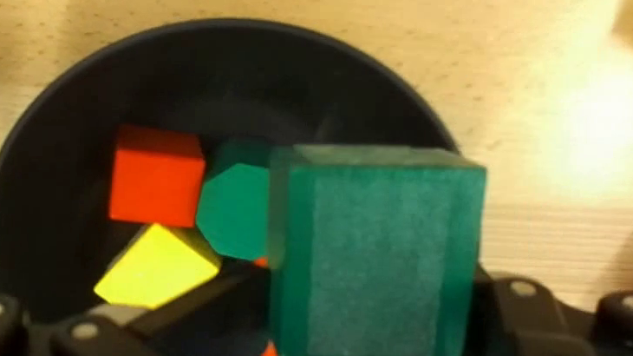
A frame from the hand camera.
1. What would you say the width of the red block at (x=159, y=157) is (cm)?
3.2cm
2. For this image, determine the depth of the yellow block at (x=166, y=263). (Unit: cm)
24.7cm
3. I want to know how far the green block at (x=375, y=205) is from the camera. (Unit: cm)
12.5cm
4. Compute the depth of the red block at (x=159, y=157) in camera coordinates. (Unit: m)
0.229m
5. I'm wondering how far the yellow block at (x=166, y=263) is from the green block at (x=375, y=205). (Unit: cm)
13.4cm
